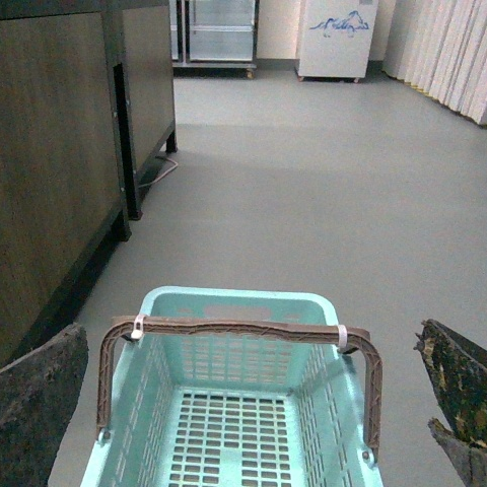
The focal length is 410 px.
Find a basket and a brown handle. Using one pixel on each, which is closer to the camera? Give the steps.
Basket: pixel (220, 400), depth: about 67.4 cm
Brown handle: pixel (301, 334), depth: about 38.6 cm
Compare the depths: 38.6 < 67.4
Answer: brown handle
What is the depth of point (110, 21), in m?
0.940
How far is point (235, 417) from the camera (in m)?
0.647
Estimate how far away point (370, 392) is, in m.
0.392
